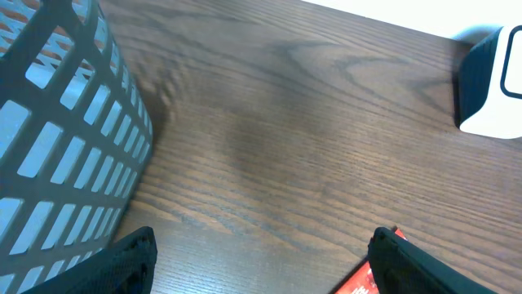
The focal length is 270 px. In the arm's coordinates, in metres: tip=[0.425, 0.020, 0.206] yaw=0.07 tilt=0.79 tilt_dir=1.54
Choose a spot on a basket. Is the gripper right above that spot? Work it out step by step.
Basket: pixel (77, 125)
Spot straight below the gripper: (240, 237)
Offset right in the image: about -0.098 m
Offset up in the image: about 0.057 m
Image right, in the arm's axes = (cos(yaw), sin(yaw)) = (cos(0.07), sin(0.07)) = (0.998, 0.070)
Image up, in the arm's axes = (-sin(yaw), cos(yaw)) = (-0.070, 0.998)
Move = offset right * image right + offset up * image up = -0.098 * (0.998, 0.070) + 0.057 * (-0.070, 0.998) = (-0.102, 0.050) m
New position = tip + move = (0.425, 0.020) + (-0.102, 0.050) = (0.323, 0.070) m
Distance to move = sqrt((-0.102)^2 + 0.050^2) = 0.114 m
Lined up (within 0.02 m)? 0.114 >= 0.02, so no
